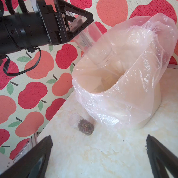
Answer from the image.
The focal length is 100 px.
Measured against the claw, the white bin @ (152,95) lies right.
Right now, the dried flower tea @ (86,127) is 37.3 cm from the gripper tips.
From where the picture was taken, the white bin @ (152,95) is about 18.6 cm away.
